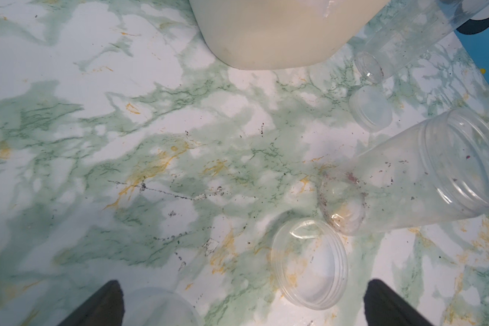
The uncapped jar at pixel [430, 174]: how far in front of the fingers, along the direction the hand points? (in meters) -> About 0.071 m
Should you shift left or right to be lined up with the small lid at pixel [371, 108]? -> Right
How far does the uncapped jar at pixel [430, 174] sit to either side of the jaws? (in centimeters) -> Right 11.9 cm
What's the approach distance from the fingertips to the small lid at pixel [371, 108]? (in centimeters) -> About 24.0 cm
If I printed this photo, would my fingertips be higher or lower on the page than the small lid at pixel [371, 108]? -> Lower
